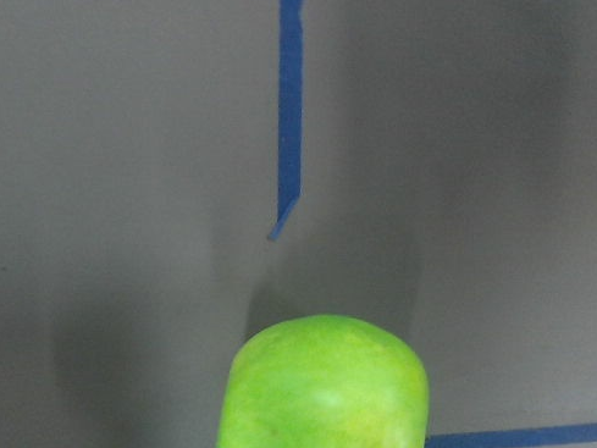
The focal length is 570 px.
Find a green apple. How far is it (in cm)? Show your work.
Location: (320, 441)
Endpoints: (222, 409), (423, 445)
Size in the image = √((423 - 222)² + (445 - 409)²) = 204 px
Physical size ≈ 7.1 cm
Distance = focal length × physical size / size in the image = 570 × 7.1 / 204 = 19.8 cm
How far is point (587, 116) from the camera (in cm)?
25.5
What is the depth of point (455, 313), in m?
0.259
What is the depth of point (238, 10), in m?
0.222
